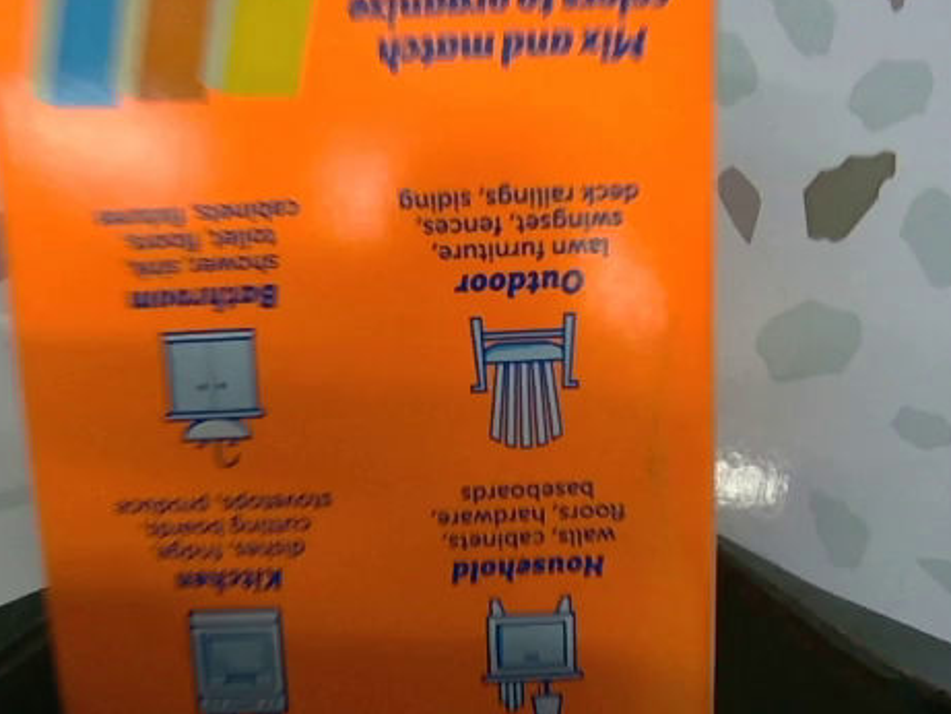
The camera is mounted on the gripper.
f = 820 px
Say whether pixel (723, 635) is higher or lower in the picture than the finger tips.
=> lower
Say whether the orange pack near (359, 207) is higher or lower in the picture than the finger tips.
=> higher
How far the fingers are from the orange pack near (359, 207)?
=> 3.2 inches
